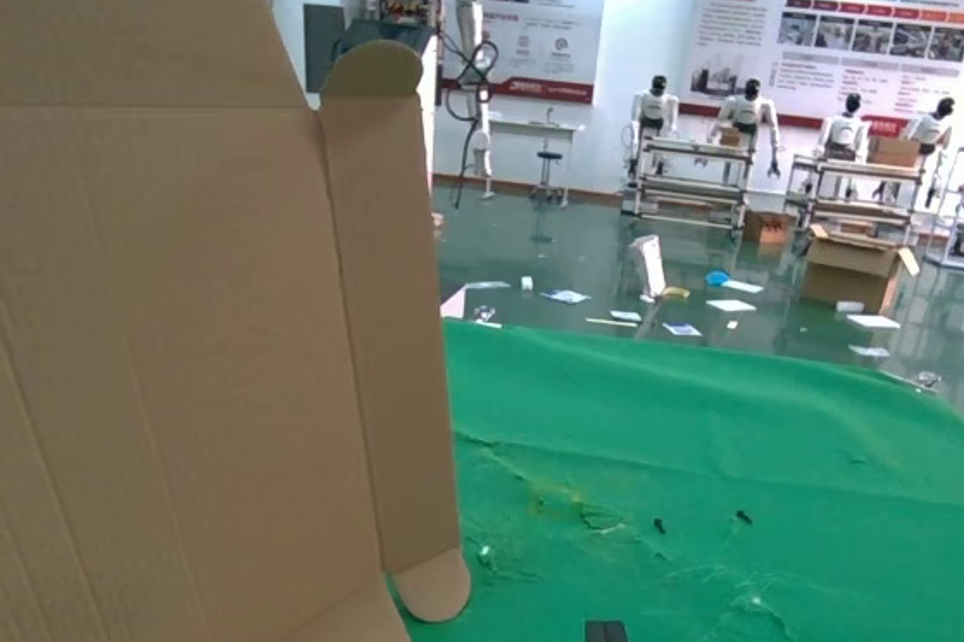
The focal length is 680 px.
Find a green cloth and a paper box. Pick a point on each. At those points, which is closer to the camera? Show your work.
Green cloth: at (902, 608), depth ≈ 41.5 cm
Paper box: at (887, 151), depth ≈ 596.1 cm
Depths: 41.5 < 596.1
Closer: green cloth
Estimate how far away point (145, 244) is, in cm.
22.8
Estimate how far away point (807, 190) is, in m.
6.14
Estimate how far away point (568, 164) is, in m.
6.55
